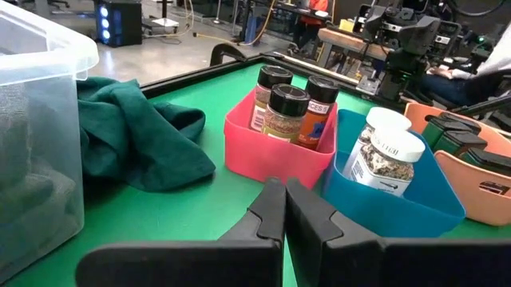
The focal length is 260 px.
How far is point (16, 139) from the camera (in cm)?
14.0
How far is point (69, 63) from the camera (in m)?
0.145
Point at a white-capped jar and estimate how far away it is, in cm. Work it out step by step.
Position in the image: (382, 168)
Opposite edges: (376, 187), (399, 130)
Span in pixels = √((399 − 376)² + (187 − 130)²) = 61 px
Physical span ≈ 5.9 cm
Depth = focal length × physical span / span in pixels = 260 × 5.9 / 61 = 25.1 cm
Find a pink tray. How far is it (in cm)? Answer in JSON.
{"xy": [261, 156], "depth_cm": 30.9}
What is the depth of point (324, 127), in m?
0.374
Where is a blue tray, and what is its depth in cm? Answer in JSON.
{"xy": [421, 214], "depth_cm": 24.5}
